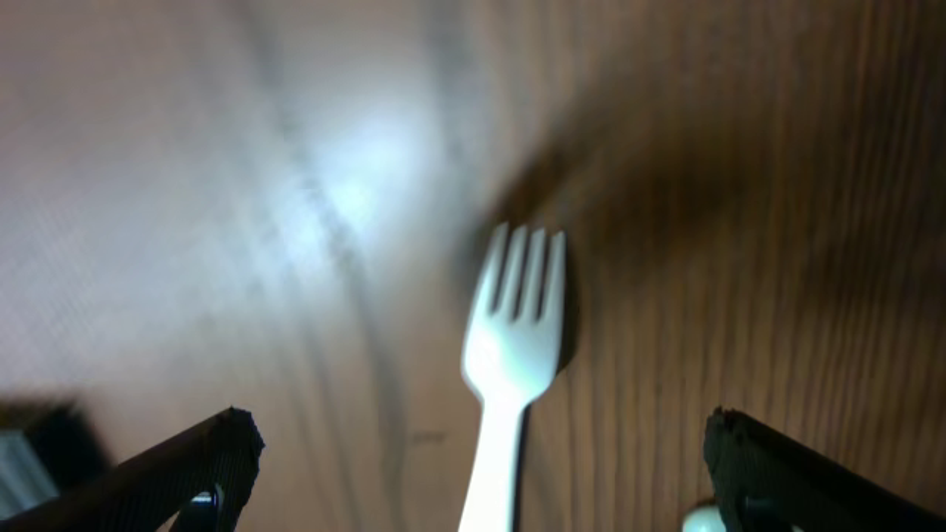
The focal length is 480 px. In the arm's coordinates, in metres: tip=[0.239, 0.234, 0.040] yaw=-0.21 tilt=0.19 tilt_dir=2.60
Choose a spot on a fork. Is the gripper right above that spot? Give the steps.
Fork: pixel (513, 330)
Where the gripper would land: (501, 331)
Offset right in the picture: about 0.003 m
Offset up in the picture: about 0.000 m
Picture right, in the arm's axes = (cos(yaw), sin(yaw)) = (cos(-0.21), sin(-0.21)) = (0.978, -0.208)
Picture up, in the arm's axes = (-sin(yaw), cos(yaw)) = (0.208, 0.978)
Move = offset right * picture right + offset up * picture up = 0.003 * (0.978, -0.208) + 0.000 * (0.208, 0.978) = (0.003, -0.001) m
Goal = tip + move = (0.239, 0.234) + (0.003, -0.001) = (0.242, 0.233) m
Length of the move = sqrt(0.003^2 + (-0.001)^2) = 0.003 m
Lined up (within 0.02 m)? 0.003 < 0.02, so yes
